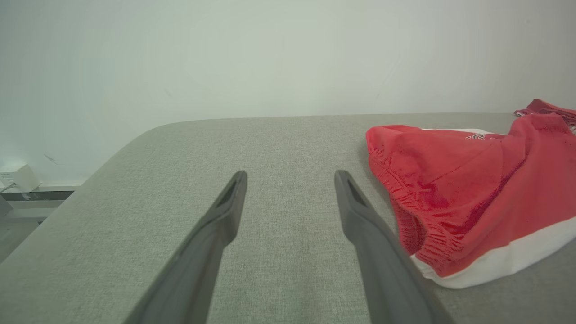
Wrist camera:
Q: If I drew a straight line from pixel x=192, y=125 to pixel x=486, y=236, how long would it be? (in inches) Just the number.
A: 19
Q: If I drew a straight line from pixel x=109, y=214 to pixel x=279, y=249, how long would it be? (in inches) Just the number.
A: 8
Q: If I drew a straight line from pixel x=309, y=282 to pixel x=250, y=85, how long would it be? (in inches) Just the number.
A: 21
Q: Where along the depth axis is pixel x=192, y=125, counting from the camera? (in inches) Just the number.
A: 18
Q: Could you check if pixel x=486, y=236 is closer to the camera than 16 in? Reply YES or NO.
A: YES
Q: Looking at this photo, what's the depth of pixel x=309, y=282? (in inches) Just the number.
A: 7
